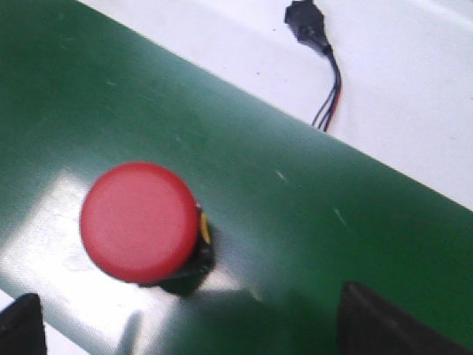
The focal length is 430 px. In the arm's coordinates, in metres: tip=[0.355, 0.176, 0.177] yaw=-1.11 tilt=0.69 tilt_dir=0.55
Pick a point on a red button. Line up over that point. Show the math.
Red button: pixel (139, 212)
Going straight down, the gripper lands at: (209, 331)
Gap right in the picture ≈ -0.013 m
Gap up in the picture ≈ 0.029 m
Picture right, in the arm's axes = (cos(yaw), sin(yaw)) = (cos(-1.11), sin(-1.11)) = (0.445, -0.896)
Picture up, in the arm's axes = (-sin(yaw), cos(yaw)) = (0.896, 0.445)
Move = gap right × picture right + gap up × picture up = -0.013 × (0.445, -0.896) + 0.029 × (0.896, 0.445) = (0.020, 0.025) m
Goal = tip + move = (0.355, 0.176) + (0.020, 0.025) = (0.375, 0.201) m
Length of the move = √(0.020² + 0.025²) = 0.032 m
Already lined up (within 0.02 m)? 0.032 ≥ 0.02, so no
